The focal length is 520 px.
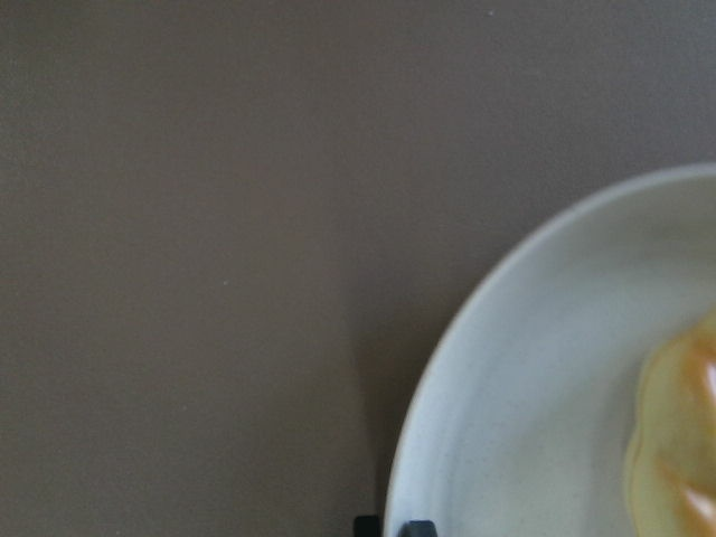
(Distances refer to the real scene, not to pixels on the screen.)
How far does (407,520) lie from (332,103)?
0.426ft

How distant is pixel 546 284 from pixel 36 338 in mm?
162

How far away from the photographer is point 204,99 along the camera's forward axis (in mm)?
167

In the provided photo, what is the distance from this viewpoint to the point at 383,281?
0.165 metres

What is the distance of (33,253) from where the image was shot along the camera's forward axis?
16.3 centimetres

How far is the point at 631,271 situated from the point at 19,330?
196mm

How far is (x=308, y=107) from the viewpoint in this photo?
16.8cm

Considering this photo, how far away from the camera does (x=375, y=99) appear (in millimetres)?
168

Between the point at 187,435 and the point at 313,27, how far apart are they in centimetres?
13.6

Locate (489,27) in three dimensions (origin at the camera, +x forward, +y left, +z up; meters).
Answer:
(0.171, -0.043, 0.080)

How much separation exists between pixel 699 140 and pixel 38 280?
0.218 meters

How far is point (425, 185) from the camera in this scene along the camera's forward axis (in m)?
0.167

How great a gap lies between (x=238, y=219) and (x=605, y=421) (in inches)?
5.35

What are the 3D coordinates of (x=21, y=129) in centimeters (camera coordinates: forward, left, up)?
(16.4, 10.7, 4.5)

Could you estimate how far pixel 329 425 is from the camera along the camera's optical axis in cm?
16.3

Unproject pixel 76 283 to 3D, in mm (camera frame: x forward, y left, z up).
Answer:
(163, 88, -4)

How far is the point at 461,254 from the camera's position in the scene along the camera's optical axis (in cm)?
16.7

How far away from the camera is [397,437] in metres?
0.164
